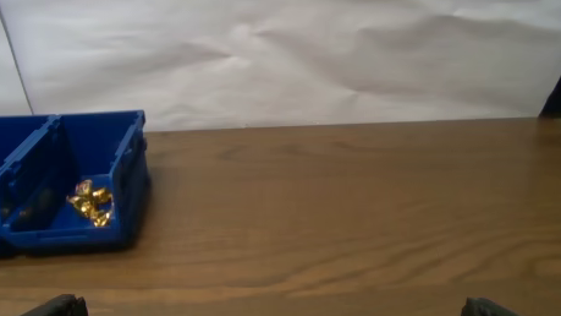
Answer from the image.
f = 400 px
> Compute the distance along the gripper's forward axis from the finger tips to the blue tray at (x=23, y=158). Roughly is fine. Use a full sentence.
To be level with the blue tray at (x=23, y=158), the gripper must still advance 24 cm.
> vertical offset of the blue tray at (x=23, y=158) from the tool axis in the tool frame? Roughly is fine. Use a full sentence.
The up/down move of the end effector in its own frame that lines it up with the blue tray at (x=23, y=158) is 8 cm down.
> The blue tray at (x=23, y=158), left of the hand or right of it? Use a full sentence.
To grasp the blue tray at (x=23, y=158), the jaws have to slide left.
